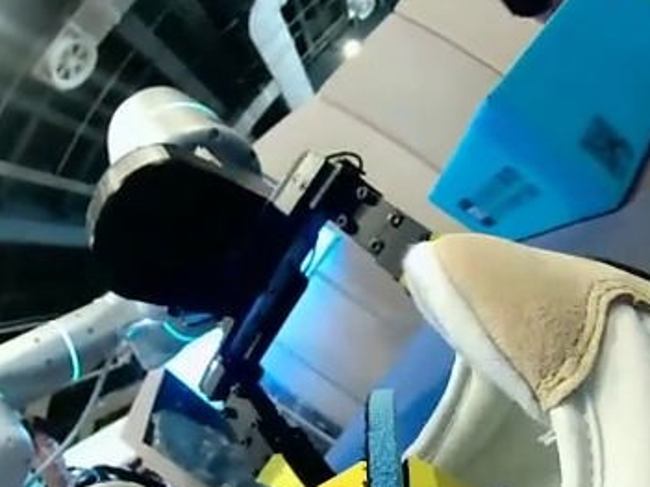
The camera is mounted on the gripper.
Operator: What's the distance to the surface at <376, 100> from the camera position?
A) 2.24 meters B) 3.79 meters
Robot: A
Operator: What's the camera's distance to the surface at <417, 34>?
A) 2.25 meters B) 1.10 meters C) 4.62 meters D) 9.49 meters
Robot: A
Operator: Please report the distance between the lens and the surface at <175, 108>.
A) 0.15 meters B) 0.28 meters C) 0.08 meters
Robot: B
